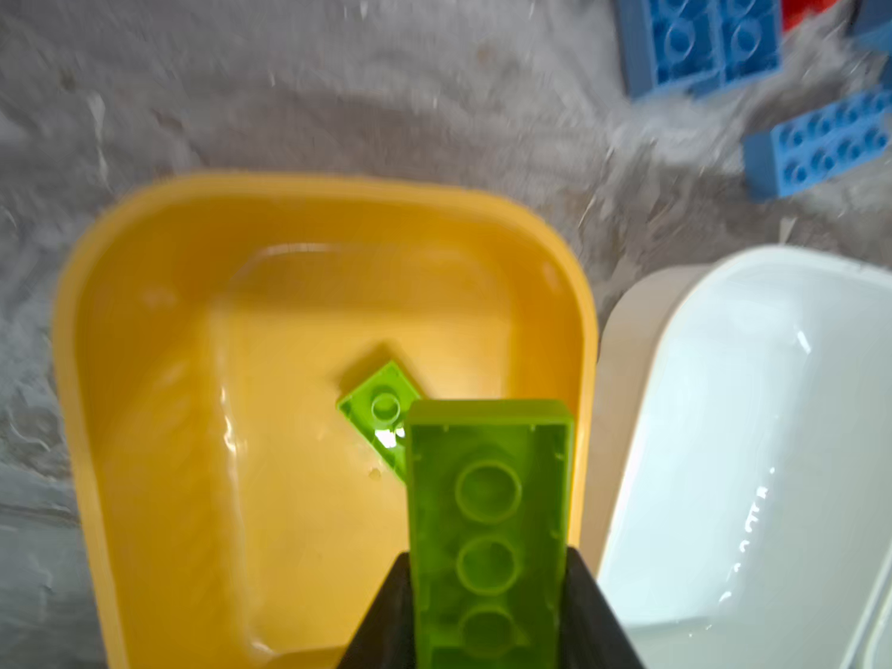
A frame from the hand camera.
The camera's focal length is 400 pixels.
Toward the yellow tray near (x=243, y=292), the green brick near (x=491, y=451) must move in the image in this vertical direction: up.
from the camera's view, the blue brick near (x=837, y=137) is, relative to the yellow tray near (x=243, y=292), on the right.
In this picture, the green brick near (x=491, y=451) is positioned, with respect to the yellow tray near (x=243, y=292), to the right.
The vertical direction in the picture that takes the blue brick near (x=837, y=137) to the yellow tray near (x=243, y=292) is down.
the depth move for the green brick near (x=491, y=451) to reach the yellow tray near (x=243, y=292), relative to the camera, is farther
